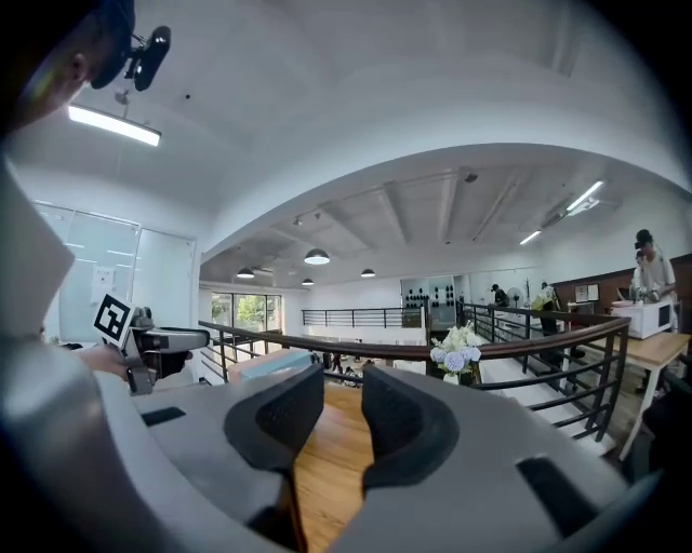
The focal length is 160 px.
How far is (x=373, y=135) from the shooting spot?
0.96 m

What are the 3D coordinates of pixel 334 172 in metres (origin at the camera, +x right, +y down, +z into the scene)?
(-0.083, -0.835, 1.084)

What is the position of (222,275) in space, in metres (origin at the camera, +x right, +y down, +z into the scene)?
(-4.146, -0.253, 4.723)

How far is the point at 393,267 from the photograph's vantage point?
6611mm

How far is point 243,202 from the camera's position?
1732 millimetres

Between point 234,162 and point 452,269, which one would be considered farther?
point 452,269

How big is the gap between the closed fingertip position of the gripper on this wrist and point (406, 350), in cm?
85.7

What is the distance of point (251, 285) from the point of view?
18.331 feet

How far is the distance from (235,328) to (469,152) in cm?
266.2

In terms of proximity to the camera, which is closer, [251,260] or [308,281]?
[251,260]

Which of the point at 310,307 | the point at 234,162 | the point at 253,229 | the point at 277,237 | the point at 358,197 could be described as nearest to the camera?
the point at 253,229

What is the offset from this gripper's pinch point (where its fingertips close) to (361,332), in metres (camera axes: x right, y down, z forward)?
(0.710, 2.091, 6.876)

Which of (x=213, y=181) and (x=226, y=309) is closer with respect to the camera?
(x=213, y=181)

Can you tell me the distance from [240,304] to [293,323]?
2.80 m

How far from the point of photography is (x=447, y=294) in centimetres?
661.7

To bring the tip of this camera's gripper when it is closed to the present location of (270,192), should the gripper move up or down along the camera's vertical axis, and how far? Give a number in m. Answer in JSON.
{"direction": "up", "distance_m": 0.976}

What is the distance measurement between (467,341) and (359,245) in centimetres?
588.0

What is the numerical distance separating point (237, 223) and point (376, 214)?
353.9 cm

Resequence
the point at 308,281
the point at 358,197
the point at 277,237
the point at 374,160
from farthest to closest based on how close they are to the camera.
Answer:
the point at 308,281
the point at 277,237
the point at 358,197
the point at 374,160

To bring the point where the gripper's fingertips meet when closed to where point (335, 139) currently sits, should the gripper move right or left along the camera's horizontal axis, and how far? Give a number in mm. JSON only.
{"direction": "left", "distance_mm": 78}

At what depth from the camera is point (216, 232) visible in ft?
6.70

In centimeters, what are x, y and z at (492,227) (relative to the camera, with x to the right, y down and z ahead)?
(457.8, -175.4, 392.7)

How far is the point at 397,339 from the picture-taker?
625.8 cm

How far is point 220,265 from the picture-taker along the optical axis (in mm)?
4663

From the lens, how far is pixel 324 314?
7924mm

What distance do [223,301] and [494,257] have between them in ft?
33.84

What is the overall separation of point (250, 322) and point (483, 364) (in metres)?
7.95
